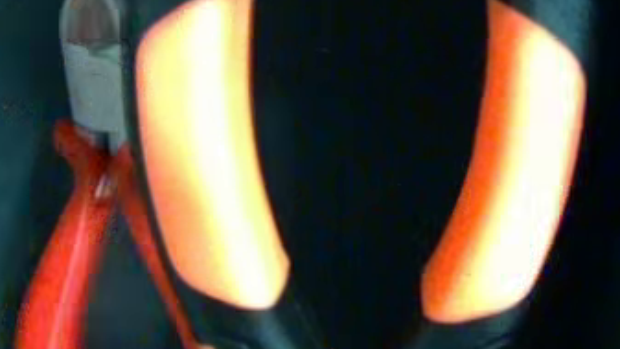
Report the depth value at the point at x=374, y=259.

135 mm

Work out how far the point at x=521, y=155 is from the point at x=374, y=259.

73 mm

Find the distance between the point at x=181, y=15 and the camera.

64 mm

Distance of the point at x=521, y=155 from camera < 31 mm? Yes or no?

No

Which object lies further away from the lens, the point at x=184, y=247 or the point at x=335, y=241?

The point at x=335, y=241

Depth to the point at x=194, y=87, please.

66 mm

So how far away from us is the point at x=460, y=2 in this picture?

119 mm

